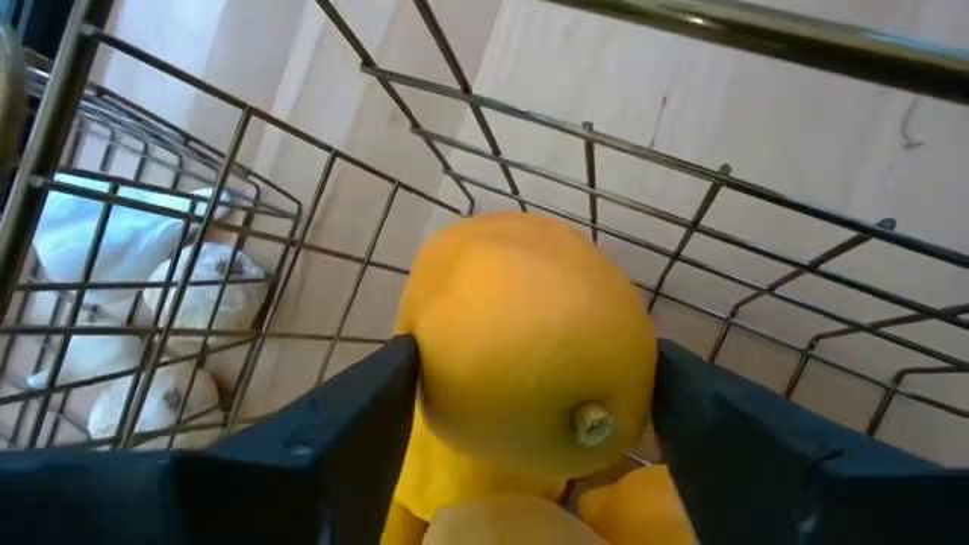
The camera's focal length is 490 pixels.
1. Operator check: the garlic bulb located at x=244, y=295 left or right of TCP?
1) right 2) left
2
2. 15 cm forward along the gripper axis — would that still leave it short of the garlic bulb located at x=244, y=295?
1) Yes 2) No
2
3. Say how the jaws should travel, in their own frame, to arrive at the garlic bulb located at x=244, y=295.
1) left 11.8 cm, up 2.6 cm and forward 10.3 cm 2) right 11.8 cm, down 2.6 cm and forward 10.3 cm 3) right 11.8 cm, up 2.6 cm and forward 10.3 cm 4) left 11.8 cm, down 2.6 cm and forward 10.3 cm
4
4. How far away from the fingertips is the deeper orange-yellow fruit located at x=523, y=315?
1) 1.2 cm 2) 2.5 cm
2
